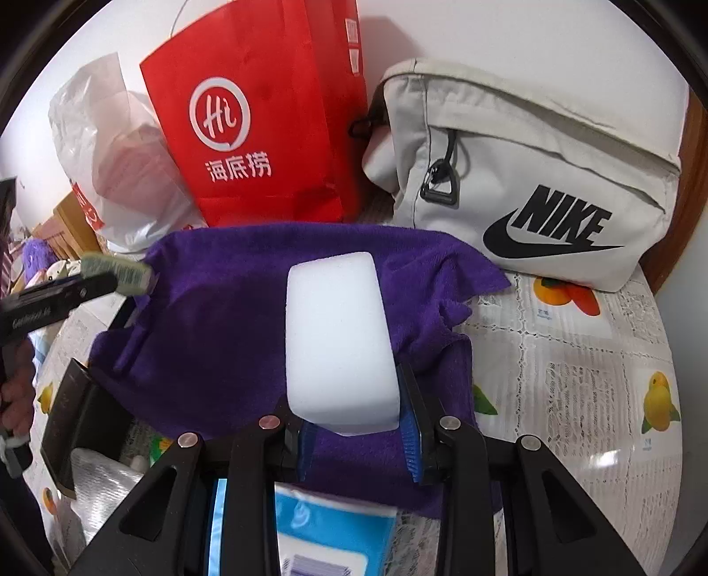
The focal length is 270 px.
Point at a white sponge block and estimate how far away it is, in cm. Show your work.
Location: (336, 341)
Opposite edges: (285, 354), (390, 339)
Span in the image = sqrt((390 - 285)^2 + (354 - 339)^2) = 106 px
Physical span ≈ 3.1 cm
Depth = focal length * physical span / span in the image = 270 * 3.1 / 106 = 7.9 cm
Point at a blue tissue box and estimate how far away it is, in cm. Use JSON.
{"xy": [328, 532], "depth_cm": 8.3}
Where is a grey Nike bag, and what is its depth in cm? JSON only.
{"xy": [531, 177], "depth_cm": 16.2}
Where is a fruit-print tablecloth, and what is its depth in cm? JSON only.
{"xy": [575, 377], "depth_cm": 16.4}
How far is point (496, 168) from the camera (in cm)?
17.2
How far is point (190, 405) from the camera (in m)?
0.178
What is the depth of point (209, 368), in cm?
19.9
